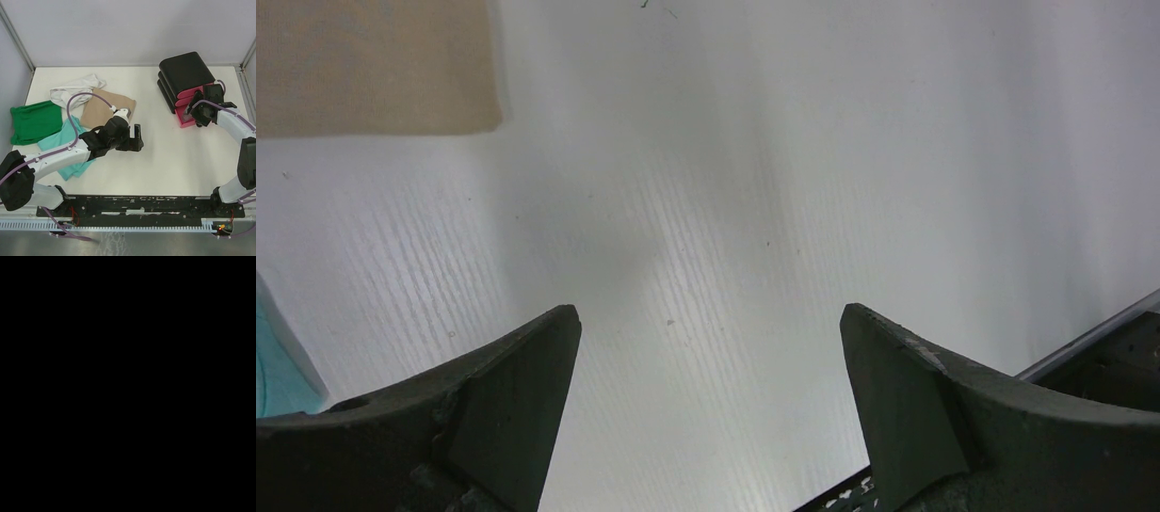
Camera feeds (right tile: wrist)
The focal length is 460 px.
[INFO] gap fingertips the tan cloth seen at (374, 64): 15.5 cm
